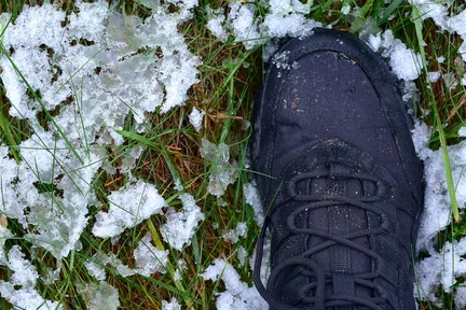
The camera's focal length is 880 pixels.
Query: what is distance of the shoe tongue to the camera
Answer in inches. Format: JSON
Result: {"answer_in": 22.9}
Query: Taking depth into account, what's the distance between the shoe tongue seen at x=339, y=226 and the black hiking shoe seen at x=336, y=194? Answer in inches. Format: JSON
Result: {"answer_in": 0.9}
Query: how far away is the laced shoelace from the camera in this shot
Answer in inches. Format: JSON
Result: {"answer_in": 22.0}
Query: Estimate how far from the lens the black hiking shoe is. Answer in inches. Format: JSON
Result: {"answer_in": 23.1}
